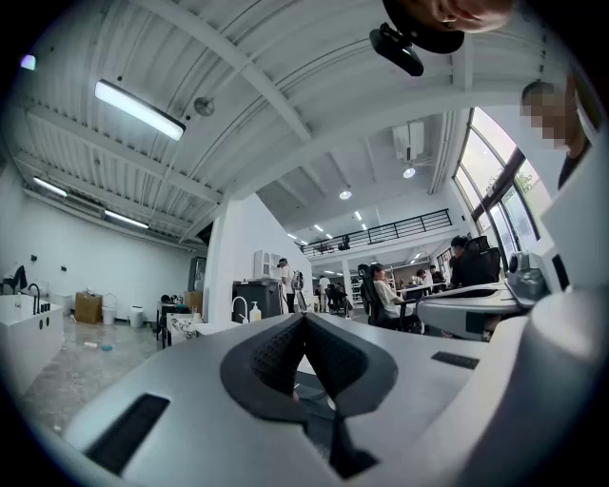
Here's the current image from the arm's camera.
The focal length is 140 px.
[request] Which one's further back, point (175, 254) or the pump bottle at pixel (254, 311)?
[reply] point (175, 254)
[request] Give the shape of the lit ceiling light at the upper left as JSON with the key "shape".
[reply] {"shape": "long rectangle"}
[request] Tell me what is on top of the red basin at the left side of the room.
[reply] The basin is white, not red; it has a dark faucet.
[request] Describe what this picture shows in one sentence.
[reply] A fisheye view from a gripper shows a bright, white-walled workspace with a high beamed ceiling, people sitting at desks on the right, and a white basin with a dark faucet on the left.
